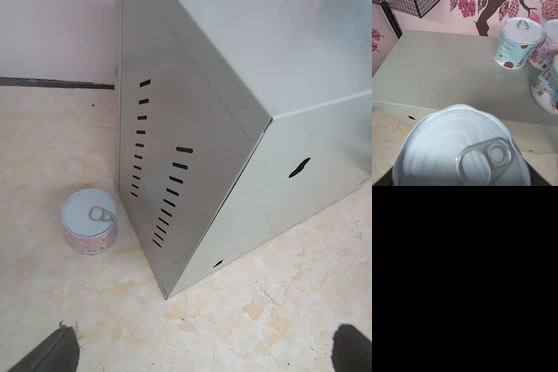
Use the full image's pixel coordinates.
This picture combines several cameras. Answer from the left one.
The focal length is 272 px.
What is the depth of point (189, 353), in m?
0.384
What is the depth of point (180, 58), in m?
0.181
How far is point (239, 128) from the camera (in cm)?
15.1
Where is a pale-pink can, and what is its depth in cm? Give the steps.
Pixel: (89, 223)
Edge pixels: (62, 221), (116, 221)
Size in pixels = 116 − 62 = 54 px
True size ≈ 7.2 cm
Distance from the camera = focal length × true size / size in pixels = 272 × 7.2 / 54 = 36.3 cm
